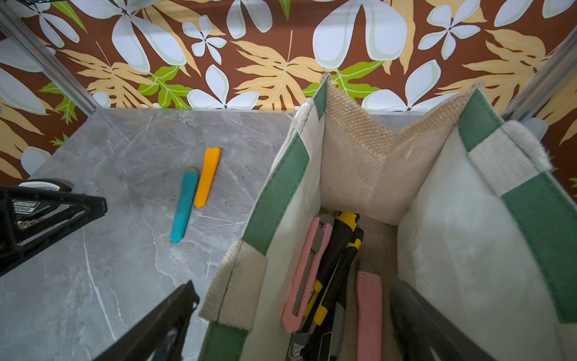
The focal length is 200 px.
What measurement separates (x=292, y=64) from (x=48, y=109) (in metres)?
0.714

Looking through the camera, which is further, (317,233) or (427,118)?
(317,233)

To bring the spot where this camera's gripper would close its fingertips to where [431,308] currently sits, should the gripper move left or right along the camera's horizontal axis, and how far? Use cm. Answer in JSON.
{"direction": "right", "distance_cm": 4.8}

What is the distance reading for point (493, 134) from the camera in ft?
0.478

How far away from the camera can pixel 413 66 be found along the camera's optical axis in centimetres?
43.9

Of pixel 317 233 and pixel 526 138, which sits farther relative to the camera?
pixel 317 233

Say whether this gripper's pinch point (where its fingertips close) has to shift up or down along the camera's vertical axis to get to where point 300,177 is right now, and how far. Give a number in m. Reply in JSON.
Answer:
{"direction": "up", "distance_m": 0.053}

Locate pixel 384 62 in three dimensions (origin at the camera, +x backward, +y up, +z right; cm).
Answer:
(-44.3, 24.1, 21.3)

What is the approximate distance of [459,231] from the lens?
0.170 m

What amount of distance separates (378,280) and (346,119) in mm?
229

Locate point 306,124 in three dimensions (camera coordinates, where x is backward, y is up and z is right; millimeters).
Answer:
(-168, 43, 17)

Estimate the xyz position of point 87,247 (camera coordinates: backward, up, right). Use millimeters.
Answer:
(-383, -119, -379)

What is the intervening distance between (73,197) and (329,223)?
0.970 ft

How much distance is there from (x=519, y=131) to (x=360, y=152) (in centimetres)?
10.3

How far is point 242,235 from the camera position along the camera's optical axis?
4.57 inches

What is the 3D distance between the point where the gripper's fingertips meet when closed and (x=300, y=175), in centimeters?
9.0

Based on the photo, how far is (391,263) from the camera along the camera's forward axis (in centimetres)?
31.1

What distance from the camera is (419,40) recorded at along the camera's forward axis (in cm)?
40.2

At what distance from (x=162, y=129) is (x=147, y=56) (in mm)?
174

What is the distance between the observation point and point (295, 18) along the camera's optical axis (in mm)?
407

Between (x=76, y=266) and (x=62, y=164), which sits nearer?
(x=76, y=266)

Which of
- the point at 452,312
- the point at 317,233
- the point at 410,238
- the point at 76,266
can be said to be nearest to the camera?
the point at 452,312

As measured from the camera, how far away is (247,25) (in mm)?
431

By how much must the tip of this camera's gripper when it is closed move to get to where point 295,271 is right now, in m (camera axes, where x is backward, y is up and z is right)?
(-0.170, -0.061, 0.011)

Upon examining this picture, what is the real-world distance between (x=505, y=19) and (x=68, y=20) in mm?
923

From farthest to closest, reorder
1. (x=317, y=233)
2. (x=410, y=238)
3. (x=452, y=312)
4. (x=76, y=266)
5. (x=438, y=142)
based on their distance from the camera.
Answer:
(x=76, y=266) → (x=317, y=233) → (x=410, y=238) → (x=438, y=142) → (x=452, y=312)

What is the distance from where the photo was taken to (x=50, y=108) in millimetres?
588
